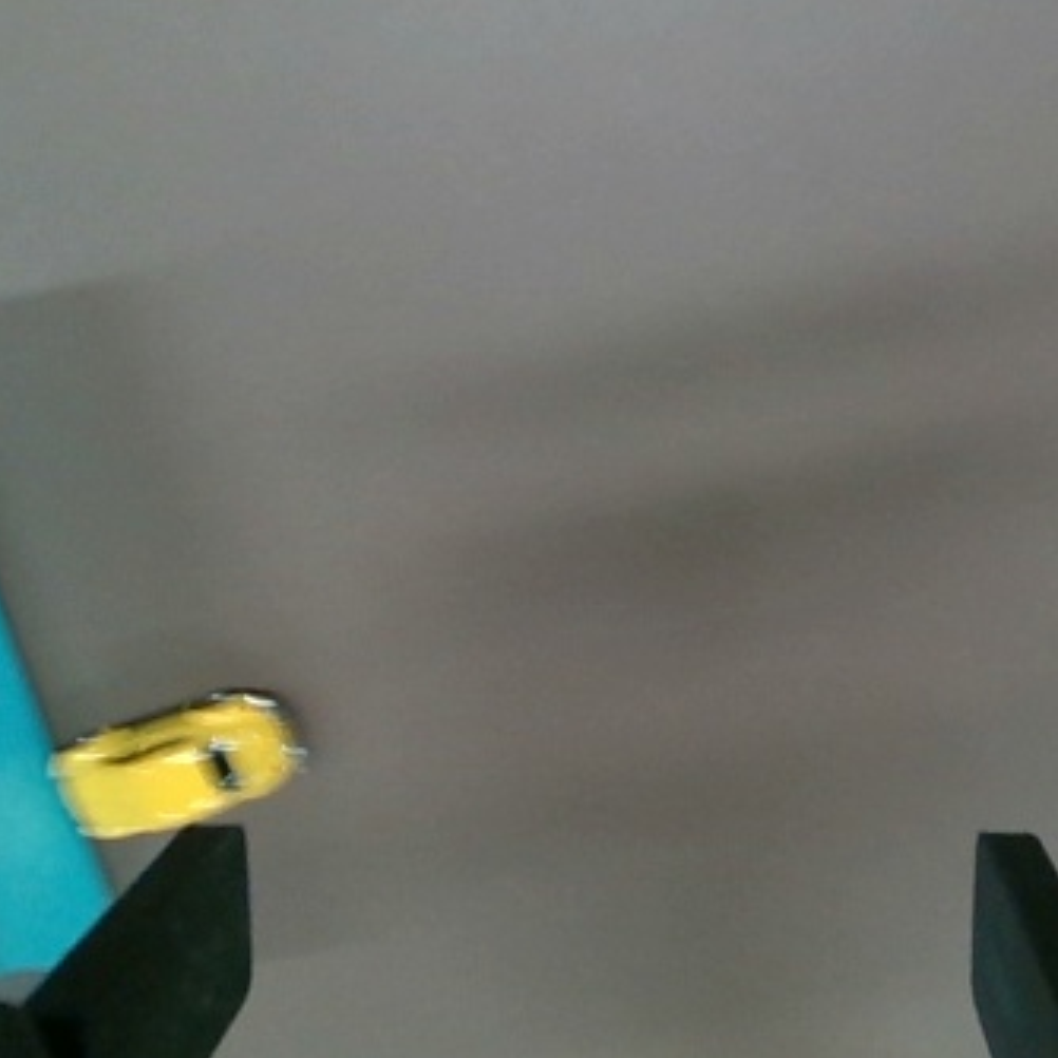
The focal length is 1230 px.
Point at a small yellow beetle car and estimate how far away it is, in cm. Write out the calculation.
Position in the image: (166, 771)
Edges: (68, 803), (293, 728)
Apparent size = √((293 - 68)² + (803 - 728)²) = 237 px
Actual size ≈ 11.5 cm
Distance from the camera = focal length · actual size / apparent size = 1230 · 11.5 / 237 = 59.7 cm
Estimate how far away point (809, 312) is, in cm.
50.4
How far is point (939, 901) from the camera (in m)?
0.577
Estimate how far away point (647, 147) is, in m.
0.489
